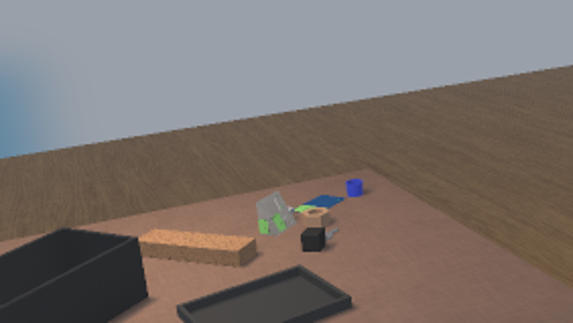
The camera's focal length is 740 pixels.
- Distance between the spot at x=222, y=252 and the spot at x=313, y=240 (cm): 13 centimeters
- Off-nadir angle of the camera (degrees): 75°
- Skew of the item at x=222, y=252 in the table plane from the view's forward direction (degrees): 60°
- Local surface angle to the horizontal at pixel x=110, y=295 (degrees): 90°
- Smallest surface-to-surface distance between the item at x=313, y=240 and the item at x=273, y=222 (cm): 7 centimeters
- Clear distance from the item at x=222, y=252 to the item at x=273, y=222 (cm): 7 centimeters
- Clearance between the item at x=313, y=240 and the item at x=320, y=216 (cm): 6 centimeters
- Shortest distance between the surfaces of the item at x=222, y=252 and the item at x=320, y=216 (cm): 11 centimeters
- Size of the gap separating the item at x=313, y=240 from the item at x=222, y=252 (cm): 7 centimeters
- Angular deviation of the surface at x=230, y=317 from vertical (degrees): 90°
